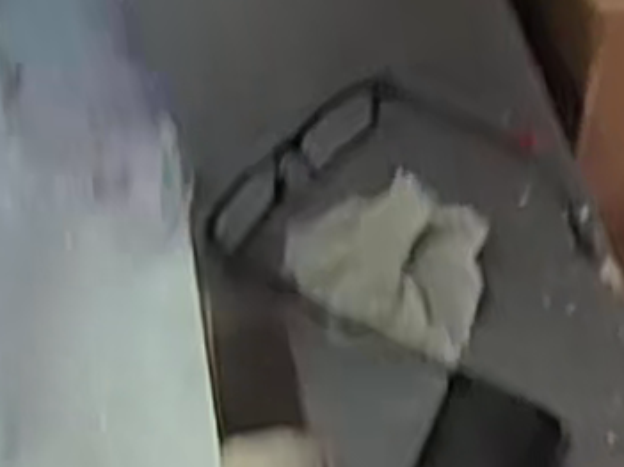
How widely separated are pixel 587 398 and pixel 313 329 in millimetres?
125

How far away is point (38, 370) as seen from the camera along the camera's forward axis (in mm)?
510

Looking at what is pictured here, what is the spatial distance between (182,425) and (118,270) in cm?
6.6

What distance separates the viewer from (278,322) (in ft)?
2.078

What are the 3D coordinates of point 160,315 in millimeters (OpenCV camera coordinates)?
(-60, 32, 541)

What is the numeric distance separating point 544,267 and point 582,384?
0.071 metres

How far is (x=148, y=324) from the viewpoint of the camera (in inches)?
21.16

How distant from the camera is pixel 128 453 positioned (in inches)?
20.07

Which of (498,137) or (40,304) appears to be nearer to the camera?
(40,304)

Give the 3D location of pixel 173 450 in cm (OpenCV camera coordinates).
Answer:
(-5.3, 8.2, 52.0)

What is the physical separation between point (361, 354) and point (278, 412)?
4.8 cm

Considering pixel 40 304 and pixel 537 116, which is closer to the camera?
pixel 40 304

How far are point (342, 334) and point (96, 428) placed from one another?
0.161 meters

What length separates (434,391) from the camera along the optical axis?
632 mm

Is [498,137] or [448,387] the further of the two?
[498,137]

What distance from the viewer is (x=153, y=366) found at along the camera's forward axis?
1.744ft

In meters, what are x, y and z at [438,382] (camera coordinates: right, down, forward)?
(0.057, 0.068, 0.631)

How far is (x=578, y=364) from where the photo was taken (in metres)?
0.638

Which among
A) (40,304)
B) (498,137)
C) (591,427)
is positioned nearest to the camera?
(40,304)

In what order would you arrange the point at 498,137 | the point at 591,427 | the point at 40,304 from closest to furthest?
1. the point at 40,304
2. the point at 591,427
3. the point at 498,137

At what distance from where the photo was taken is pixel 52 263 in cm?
52.5

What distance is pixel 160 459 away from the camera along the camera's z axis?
51.6 cm

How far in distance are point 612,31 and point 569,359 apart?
337 mm
